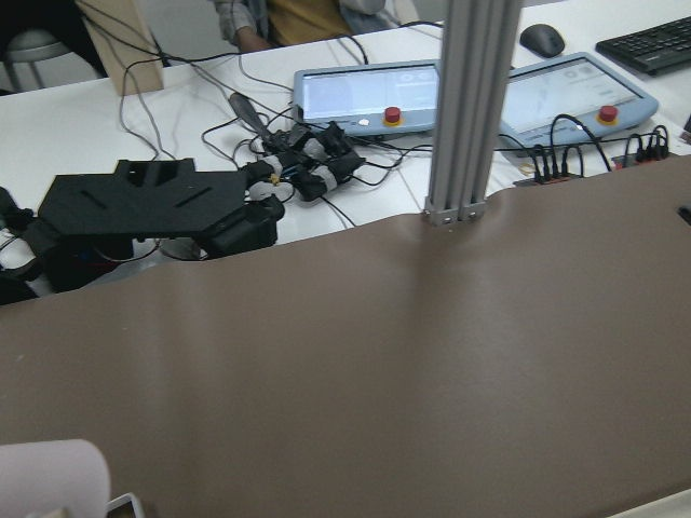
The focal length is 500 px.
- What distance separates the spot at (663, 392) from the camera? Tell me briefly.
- I'd say 47.4 cm.
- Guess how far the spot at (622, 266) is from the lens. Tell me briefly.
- About 56.5 cm from the camera.
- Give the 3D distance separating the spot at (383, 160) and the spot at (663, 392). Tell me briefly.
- About 50.3 cm, straight-line.
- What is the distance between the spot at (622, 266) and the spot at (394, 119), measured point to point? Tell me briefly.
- It comes to 42.9 cm.
